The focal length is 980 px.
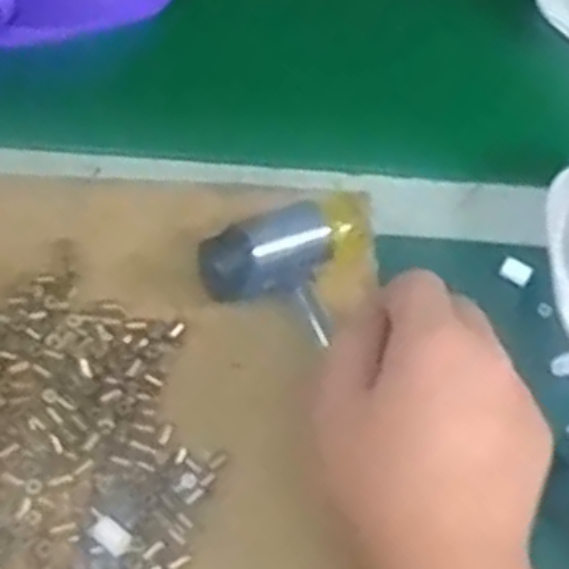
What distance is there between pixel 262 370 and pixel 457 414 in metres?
0.109

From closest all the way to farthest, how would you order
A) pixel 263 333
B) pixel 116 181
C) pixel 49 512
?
pixel 49 512 → pixel 263 333 → pixel 116 181

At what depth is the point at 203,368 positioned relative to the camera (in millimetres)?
449

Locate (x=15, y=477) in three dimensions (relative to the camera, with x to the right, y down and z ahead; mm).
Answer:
(-112, 80, 405)

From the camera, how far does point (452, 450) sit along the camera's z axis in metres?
0.372

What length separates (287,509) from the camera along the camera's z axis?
1.352 feet

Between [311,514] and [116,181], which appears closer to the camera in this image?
[311,514]

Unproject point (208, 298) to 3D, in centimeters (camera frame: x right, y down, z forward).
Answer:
(-3.6, 0.6, 46.4)

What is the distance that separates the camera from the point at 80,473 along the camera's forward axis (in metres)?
0.409

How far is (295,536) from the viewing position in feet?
1.334

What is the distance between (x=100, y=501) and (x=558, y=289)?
24.4 centimetres

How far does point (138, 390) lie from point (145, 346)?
0.022m

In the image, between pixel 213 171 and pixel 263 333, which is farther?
pixel 213 171

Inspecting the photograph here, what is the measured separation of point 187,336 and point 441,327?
0.406 ft

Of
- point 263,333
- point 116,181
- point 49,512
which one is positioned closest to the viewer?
point 49,512

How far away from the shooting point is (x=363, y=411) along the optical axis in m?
0.389

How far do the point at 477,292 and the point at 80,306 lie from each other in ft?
0.655

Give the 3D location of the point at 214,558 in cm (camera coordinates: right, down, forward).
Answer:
(-2.9, 11.0, 40.1)

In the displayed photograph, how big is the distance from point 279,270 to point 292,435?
77mm

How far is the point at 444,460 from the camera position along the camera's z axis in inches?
14.62

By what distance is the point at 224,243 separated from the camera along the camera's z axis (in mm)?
453

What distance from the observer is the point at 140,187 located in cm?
50.7

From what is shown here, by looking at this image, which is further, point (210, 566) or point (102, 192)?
point (102, 192)
